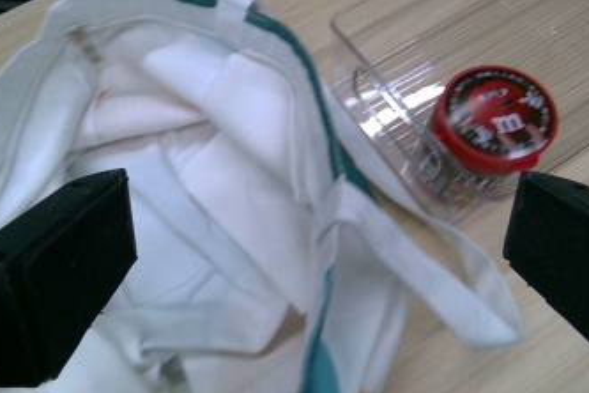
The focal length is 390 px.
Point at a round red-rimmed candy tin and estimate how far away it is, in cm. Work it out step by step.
Pixel: (494, 123)
Edges: (445, 87), (542, 151)
Span in pixels = sqrt((542 - 445)**2 + (151 - 87)**2) = 116 px
Physical span ~ 6.2 cm
Distance from the camera = focal length * physical span / span in pixels = 390 * 6.2 / 116 = 20.8 cm
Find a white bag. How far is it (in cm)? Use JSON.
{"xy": [163, 87], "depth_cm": 29.9}
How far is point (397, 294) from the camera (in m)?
0.205
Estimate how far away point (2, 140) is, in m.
0.246
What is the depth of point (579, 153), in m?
0.287
